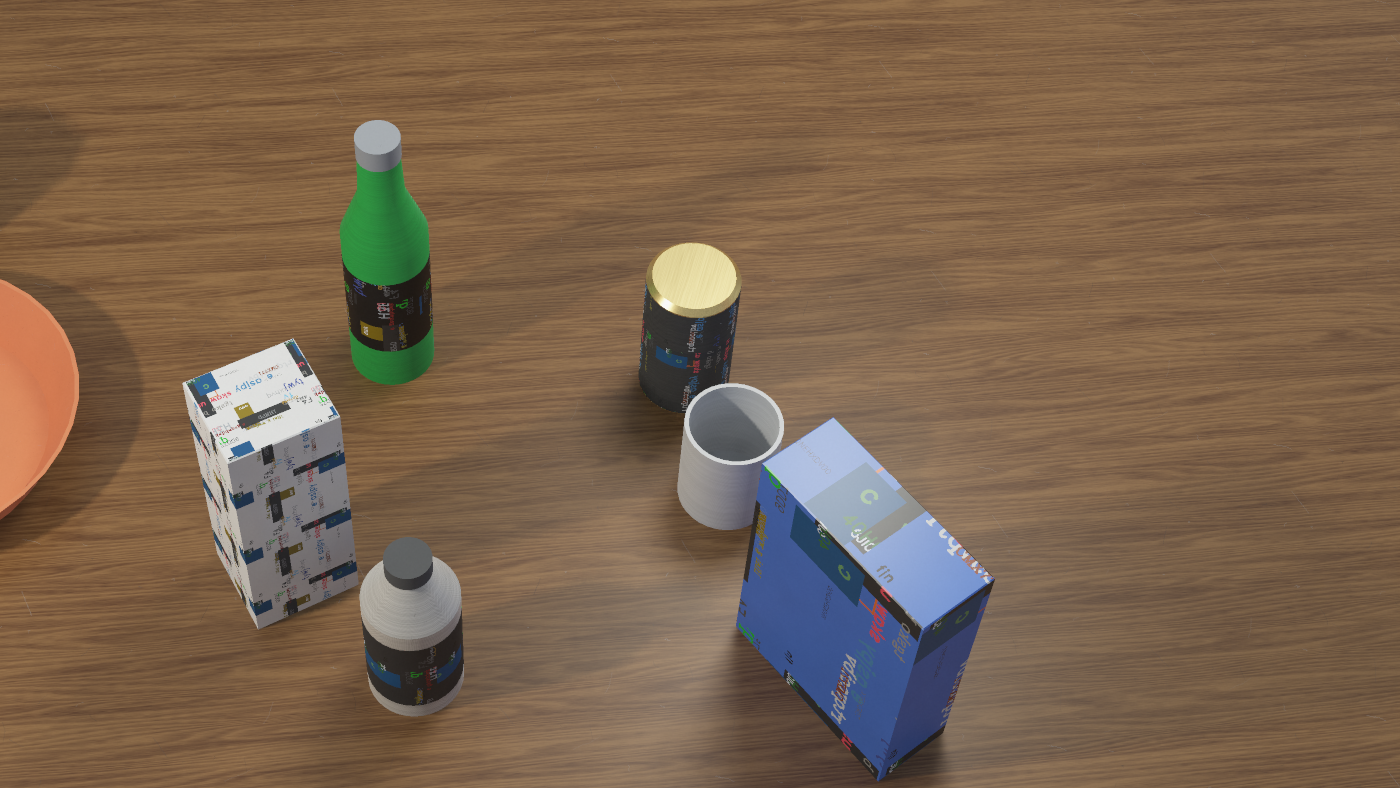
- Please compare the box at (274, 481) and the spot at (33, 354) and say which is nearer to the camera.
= box at (274, 481)
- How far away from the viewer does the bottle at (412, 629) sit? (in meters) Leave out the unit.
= 1.37
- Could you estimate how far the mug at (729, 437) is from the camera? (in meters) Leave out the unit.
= 1.57
